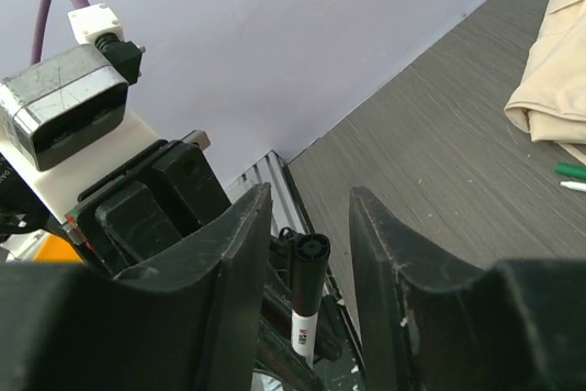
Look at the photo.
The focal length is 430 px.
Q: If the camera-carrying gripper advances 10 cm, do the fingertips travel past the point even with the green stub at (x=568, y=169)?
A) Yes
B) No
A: B
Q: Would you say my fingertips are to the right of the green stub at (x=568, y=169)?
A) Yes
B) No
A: B
